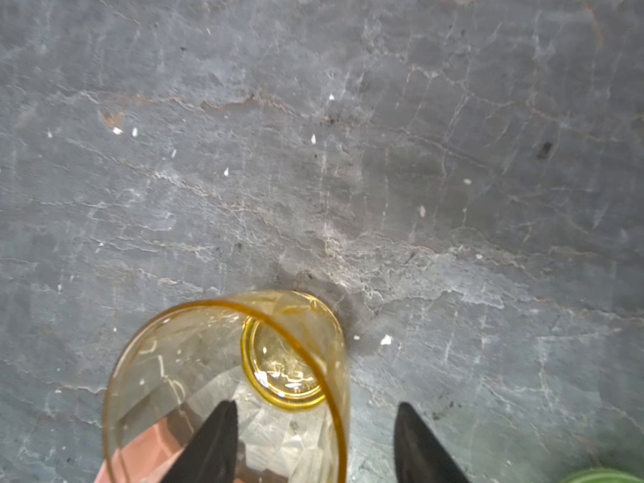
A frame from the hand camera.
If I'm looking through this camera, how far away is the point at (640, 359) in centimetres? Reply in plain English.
About 15.5 centimetres from the camera.
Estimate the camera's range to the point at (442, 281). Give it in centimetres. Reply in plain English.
Approximately 17.1 centimetres.
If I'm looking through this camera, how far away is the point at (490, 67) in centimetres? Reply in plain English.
Roughly 16.5 centimetres.
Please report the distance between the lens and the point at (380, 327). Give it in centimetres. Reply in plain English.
Somewhere near 17.8 centimetres.
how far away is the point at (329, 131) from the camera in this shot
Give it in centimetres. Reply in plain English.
It's roughly 18.2 centimetres from the lens.
